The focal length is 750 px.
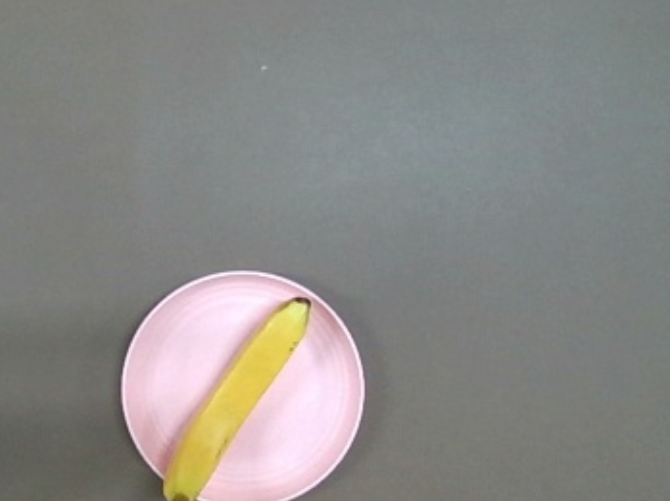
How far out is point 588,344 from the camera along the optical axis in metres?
0.643

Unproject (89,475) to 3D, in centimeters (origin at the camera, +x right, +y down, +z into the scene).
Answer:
(-21.0, 19.3, 60.9)

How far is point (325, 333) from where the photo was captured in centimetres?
61.2

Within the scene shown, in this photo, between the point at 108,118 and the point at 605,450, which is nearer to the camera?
the point at 108,118

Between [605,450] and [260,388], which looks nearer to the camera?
[260,388]

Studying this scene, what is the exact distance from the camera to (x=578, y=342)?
0.642m

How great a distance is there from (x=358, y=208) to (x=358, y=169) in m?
0.031

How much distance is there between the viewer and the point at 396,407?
0.631 m

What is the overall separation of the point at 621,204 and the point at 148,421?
42.9cm

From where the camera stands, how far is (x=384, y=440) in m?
0.631

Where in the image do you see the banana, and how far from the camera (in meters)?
(233, 404), 0.578 meters

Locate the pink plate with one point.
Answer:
[313, 404]

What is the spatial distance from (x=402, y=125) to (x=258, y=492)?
12.81 inches

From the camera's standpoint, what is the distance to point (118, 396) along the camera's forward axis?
61.0 centimetres

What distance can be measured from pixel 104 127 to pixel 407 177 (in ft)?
0.830

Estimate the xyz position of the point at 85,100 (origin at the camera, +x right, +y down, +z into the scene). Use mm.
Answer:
(-205, -123, 599)

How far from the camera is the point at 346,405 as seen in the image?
611mm

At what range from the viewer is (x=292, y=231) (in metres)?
0.618
